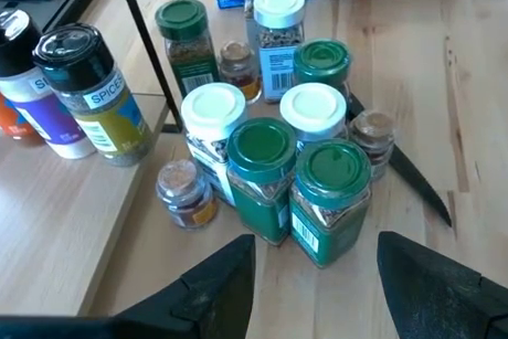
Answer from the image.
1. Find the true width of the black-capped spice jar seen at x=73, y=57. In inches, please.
1.7 in
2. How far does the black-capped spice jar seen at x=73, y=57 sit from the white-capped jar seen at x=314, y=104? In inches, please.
6.1 in
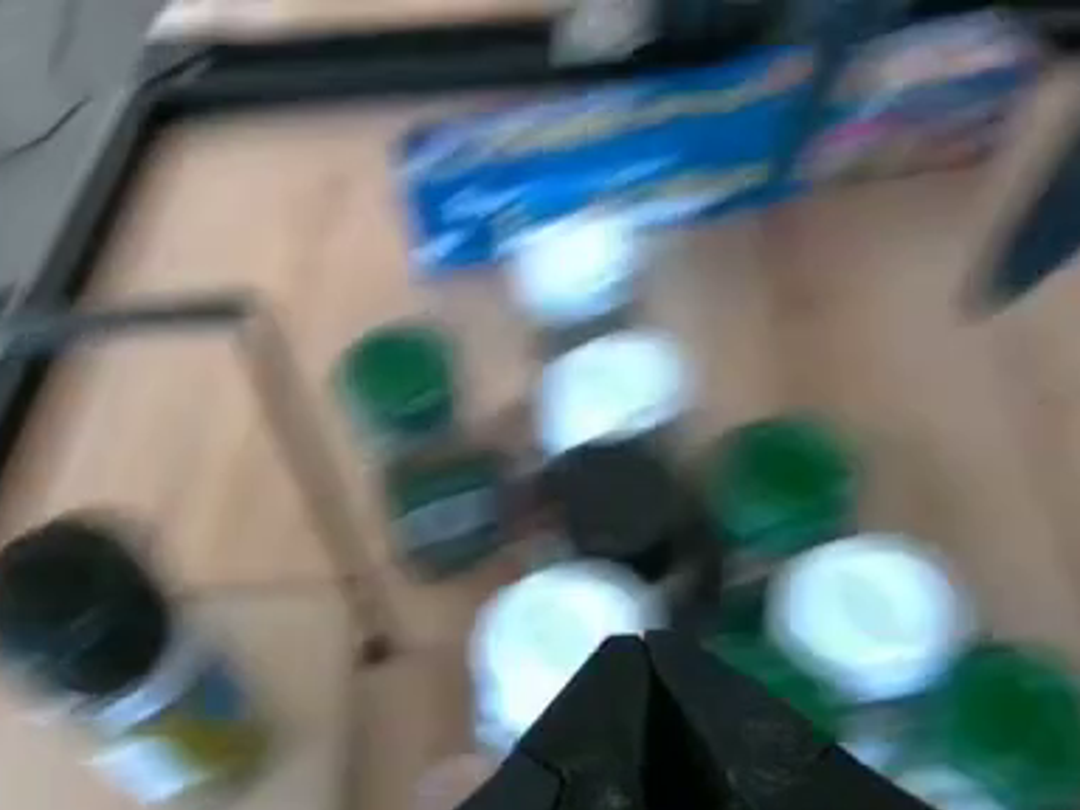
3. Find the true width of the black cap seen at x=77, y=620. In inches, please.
1.8 in
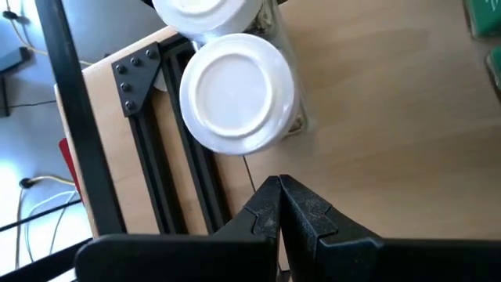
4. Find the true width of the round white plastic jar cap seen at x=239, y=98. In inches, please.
1.7 in
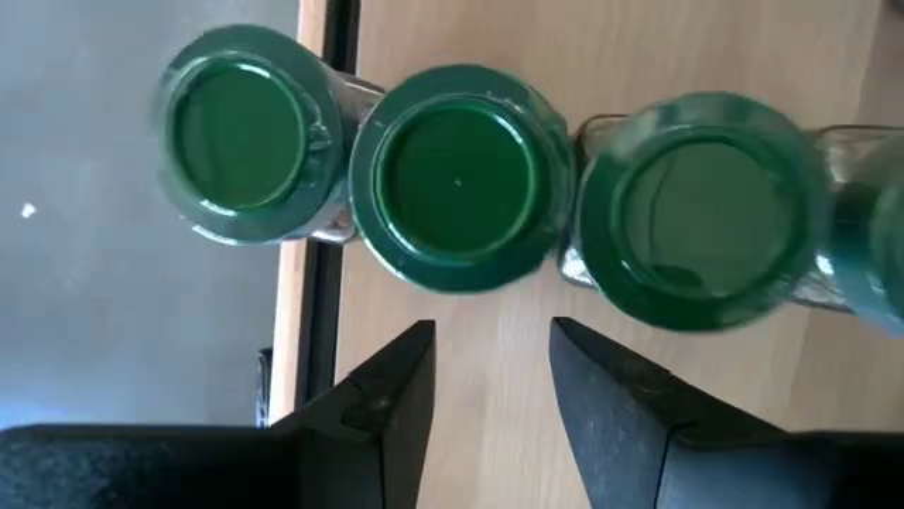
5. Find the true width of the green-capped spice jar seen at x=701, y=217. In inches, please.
1.6 in
